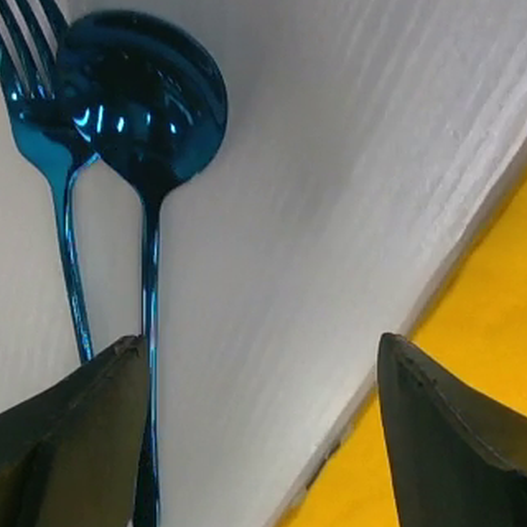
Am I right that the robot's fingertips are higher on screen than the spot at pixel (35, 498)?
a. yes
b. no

a

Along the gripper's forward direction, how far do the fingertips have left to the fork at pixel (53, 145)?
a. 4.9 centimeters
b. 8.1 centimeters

a

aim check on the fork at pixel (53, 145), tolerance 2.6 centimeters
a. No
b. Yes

a

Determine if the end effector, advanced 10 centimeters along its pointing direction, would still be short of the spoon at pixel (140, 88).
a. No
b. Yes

a

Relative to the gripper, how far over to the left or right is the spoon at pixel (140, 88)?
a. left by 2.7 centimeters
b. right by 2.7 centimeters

a

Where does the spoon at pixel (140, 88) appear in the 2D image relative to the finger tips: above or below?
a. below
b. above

b

